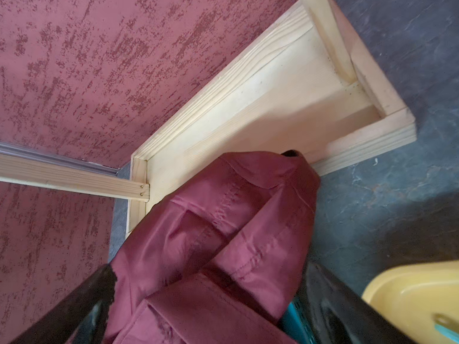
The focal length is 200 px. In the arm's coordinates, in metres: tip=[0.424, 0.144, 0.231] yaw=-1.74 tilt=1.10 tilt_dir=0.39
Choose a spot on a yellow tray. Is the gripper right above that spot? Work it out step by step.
Yellow tray: pixel (422, 295)
Where the gripper would land: (304, 267)
Error right in the image ≈ 0.059 m
Error up in the image ≈ -0.022 m
Image right, in the arm's axes = (cos(yaw), sin(yaw)) = (cos(-1.74), sin(-1.74)) = (-0.168, -0.986)
Image up, in the arm's axes = (-sin(yaw), cos(yaw)) = (0.986, -0.168)
Move = error right × image right + error up × image up = 0.059 × (-0.168, -0.986) + (-0.022) × (0.986, -0.168) = (-0.032, -0.054) m
Target = tip + move = (0.424, 0.144) + (-0.032, -0.054) = (0.392, 0.090) m
Distance to move = √((-0.032)² + (-0.054)²) = 0.063 m
Lined up (within 0.02 m)? 0.063 ≥ 0.02, so no
